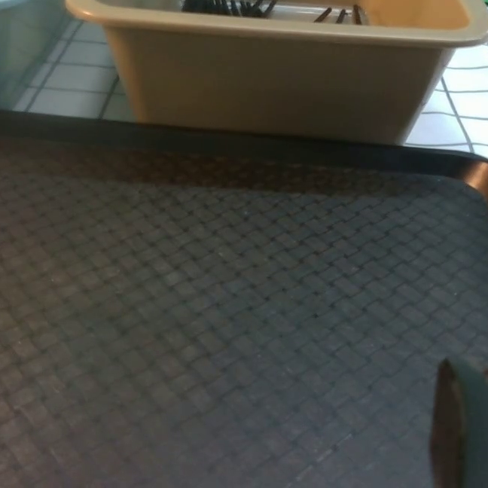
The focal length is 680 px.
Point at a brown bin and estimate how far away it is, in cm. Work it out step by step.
Pixel: (272, 74)
Opposite edges: (109, 45), (477, 45)
Apparent size = 477 − 109 = 368 px
Physical size ≈ 19.8 cm
Depth = focal length × physical size ÷ apparent size = 680 × 19.8 ÷ 368 = 36.6 cm
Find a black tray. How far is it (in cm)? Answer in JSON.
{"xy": [144, 293], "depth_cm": 32.2}
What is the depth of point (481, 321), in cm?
32.2
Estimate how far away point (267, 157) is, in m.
0.417
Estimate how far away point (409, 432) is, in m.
0.272
